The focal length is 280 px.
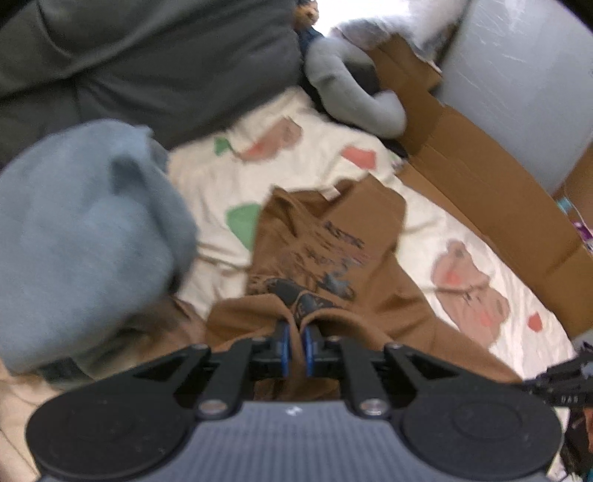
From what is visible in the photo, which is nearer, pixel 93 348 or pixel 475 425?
pixel 475 425

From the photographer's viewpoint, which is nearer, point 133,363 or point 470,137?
point 133,363

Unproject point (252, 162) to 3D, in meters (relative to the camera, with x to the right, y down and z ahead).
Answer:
(-0.074, -0.161, 0.444)

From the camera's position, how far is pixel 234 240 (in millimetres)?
327

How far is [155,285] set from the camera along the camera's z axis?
176 mm

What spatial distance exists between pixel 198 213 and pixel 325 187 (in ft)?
0.715

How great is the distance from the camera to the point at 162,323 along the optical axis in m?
0.257

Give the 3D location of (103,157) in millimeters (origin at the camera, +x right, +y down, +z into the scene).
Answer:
(-175, -89, 190)

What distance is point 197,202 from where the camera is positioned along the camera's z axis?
0.355 m

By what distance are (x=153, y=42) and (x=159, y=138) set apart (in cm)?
16.8

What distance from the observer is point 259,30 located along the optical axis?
0.370 m

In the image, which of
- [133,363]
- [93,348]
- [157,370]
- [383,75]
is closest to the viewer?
[157,370]

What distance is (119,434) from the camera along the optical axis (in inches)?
1.53

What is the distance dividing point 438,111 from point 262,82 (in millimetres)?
459

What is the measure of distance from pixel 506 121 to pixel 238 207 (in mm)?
674

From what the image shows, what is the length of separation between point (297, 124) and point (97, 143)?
37.8cm

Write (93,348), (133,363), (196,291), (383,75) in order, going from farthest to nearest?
(383,75) > (196,291) > (133,363) > (93,348)

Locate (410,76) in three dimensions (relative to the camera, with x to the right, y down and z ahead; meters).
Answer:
(0.304, -0.469, 0.546)

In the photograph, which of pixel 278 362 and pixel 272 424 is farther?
pixel 278 362

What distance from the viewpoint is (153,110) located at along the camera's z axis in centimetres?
34.0

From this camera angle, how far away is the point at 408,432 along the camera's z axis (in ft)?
0.146

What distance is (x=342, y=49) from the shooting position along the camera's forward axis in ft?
1.582

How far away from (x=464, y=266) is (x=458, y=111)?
1.398ft
